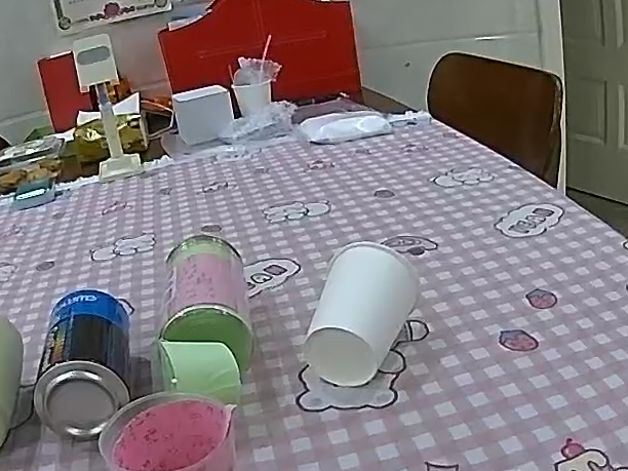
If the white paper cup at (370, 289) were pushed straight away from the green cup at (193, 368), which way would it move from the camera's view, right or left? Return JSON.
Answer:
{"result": "right"}
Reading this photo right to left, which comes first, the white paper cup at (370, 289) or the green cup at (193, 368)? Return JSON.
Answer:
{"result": "the white paper cup"}
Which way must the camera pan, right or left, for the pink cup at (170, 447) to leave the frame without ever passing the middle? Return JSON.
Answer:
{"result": "right"}
